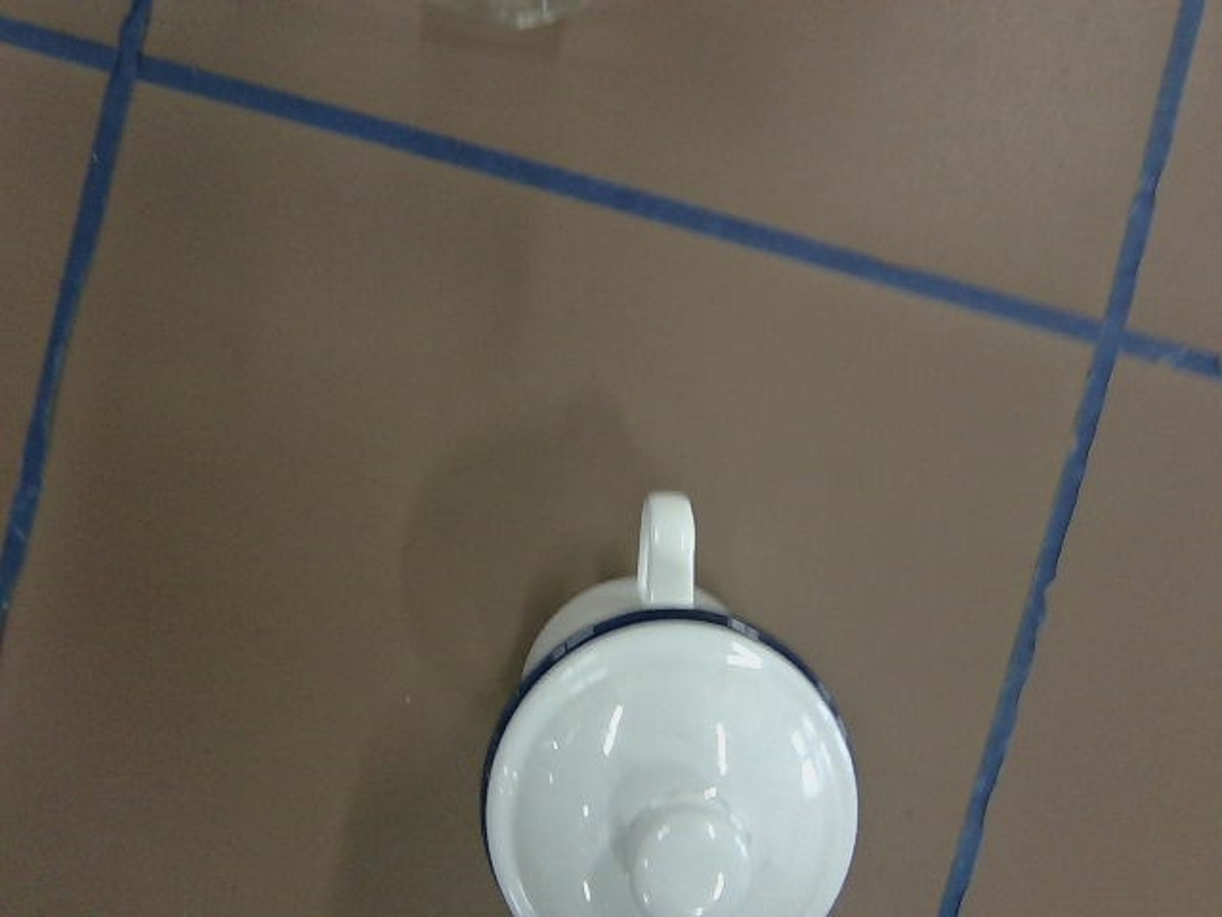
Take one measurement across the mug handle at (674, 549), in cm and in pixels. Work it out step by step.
Physical span ≈ 1.7 cm
Endpoints: (640, 549), (694, 549)
Span in the image = 694 − 640 = 54 px
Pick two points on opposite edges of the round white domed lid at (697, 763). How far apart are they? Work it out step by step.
Physical span ≈ 10.0 cm
Endpoints: (487, 763), (850, 763)
Span in the image = 850 − 487 = 363 px
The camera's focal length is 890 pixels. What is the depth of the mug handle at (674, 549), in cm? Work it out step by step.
Distance = focal length × physical span ÷ span in the image = 890 × 1.7 ÷ 54 = 28.0 cm
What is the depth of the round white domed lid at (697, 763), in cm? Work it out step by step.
Distance = focal length × physical span ÷ span in the image = 890 × 10.0 ÷ 363 = 24.5 cm
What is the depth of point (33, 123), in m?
0.334
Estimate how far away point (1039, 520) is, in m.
0.359
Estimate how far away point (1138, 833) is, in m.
0.367
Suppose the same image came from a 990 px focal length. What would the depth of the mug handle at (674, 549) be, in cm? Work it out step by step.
Distance = focal length × physical span ÷ span in the image = 990 × 1.7 ÷ 54 = 31.2 cm
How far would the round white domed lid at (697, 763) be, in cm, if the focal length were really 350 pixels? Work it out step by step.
Distance = focal length × physical span ÷ span in the image = 350 × 10.0 ÷ 363 = 9.6 cm
